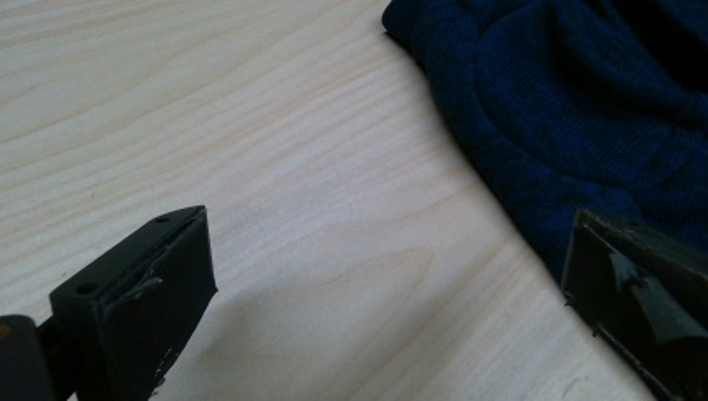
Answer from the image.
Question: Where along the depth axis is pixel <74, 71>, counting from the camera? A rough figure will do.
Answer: It's roughly 14 cm from the lens.

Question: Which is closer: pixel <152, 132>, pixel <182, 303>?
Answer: The closer one is pixel <182, 303>.

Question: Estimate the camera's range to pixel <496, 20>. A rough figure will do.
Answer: The depth is 16 cm.

